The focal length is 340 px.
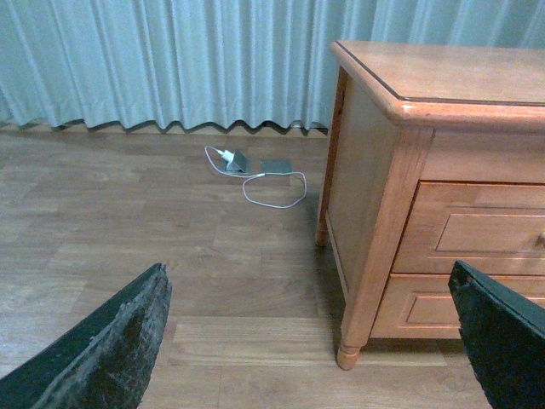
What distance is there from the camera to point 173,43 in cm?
141.6

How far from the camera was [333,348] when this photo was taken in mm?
687

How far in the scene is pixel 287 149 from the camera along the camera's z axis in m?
1.540

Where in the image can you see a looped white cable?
(274, 188)

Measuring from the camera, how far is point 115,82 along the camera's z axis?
1.483 metres

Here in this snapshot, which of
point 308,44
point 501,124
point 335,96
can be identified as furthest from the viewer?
point 308,44

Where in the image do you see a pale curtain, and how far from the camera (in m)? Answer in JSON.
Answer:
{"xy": [170, 60], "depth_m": 1.454}

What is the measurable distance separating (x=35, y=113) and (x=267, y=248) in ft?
4.491

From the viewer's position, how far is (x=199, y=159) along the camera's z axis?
1412mm

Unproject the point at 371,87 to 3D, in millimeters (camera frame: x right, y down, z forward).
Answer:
(115, -141, 391)

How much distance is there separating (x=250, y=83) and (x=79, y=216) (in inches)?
35.19

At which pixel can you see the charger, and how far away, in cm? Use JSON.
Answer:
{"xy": [241, 162], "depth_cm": 136.7}

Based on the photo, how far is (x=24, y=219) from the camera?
1.016 meters

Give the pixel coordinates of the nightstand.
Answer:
(442,77)

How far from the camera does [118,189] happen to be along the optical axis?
3.875 feet

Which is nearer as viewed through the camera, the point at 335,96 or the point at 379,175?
the point at 379,175

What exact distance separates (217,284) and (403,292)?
471 mm

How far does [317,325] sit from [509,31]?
1.296 metres

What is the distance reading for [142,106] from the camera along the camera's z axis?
156.9 cm

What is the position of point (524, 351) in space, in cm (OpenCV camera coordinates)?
(5.4, 3.0, 7.2)

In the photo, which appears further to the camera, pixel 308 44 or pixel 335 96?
pixel 308 44
